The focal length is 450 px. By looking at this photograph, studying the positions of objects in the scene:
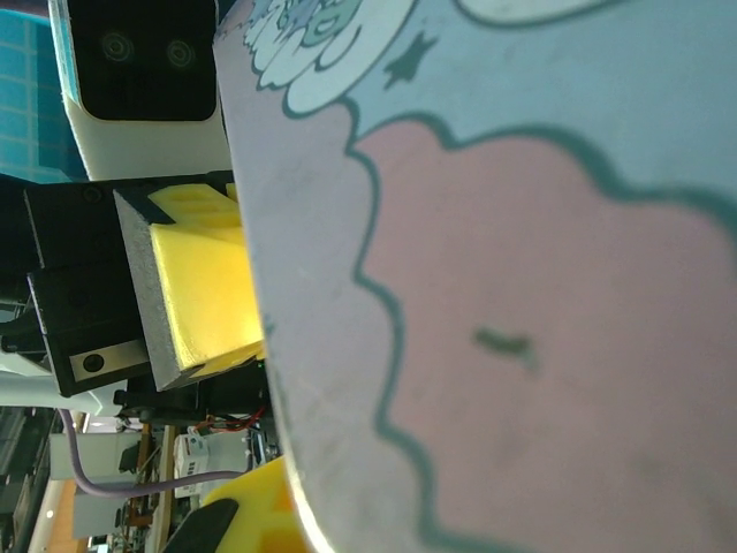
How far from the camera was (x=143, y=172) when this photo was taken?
14.6 centimetres

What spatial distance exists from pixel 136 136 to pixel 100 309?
0.056 metres

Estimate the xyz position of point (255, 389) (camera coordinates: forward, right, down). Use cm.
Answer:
(47.2, -12.1, 11.4)

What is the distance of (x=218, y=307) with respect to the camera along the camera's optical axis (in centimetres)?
9.6

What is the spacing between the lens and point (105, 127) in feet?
0.457

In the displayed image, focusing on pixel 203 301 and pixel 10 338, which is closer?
pixel 203 301

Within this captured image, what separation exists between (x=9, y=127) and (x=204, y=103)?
1.958 ft

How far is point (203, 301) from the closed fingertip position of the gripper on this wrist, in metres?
0.048

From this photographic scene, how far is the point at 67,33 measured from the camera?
13.0 centimetres

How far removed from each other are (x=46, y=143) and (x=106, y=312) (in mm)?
597

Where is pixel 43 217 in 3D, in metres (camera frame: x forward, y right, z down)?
(0.129, -0.095, -0.019)

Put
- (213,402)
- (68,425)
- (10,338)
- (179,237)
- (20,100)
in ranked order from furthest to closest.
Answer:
(20,100), (213,402), (68,425), (10,338), (179,237)

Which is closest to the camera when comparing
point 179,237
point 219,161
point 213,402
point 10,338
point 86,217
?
point 179,237

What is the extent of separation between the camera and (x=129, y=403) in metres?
0.385

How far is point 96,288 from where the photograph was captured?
13.8 cm

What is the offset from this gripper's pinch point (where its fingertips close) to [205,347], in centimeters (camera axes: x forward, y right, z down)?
(0.3, -3.7, -2.0)

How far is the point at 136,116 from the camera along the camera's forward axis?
0.143 meters

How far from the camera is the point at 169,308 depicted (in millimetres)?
95

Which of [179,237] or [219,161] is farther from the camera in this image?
[219,161]

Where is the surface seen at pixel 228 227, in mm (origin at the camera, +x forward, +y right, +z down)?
(95, -30, -11)

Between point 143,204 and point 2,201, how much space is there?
0.405 ft

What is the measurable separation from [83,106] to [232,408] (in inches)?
14.86

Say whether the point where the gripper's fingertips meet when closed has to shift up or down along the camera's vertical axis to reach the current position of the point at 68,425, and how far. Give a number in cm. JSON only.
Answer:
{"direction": "down", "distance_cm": 8.7}

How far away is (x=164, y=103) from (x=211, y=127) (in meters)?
0.016

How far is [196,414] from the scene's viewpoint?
0.441 metres
